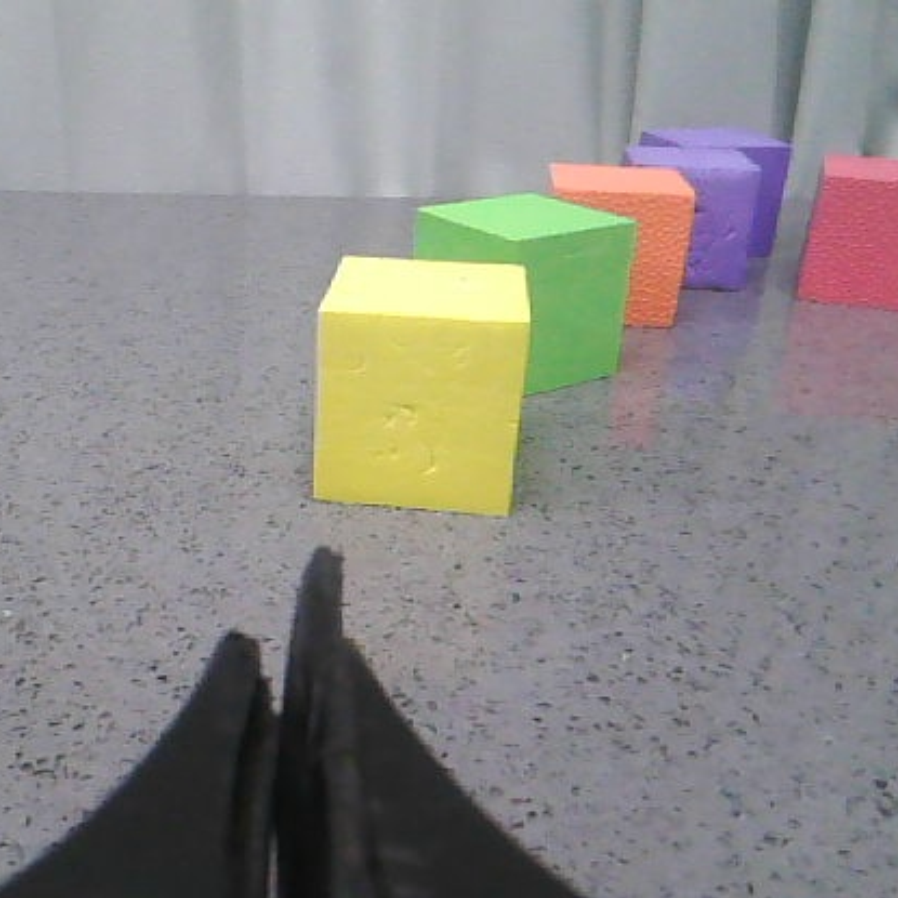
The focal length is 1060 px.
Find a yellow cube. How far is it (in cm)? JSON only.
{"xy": [423, 336], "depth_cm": 30.1}
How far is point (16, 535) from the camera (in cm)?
30.7
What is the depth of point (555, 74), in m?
0.707
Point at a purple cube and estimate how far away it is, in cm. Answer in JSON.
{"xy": [760, 150], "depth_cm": 57.0}
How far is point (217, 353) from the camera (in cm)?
44.8
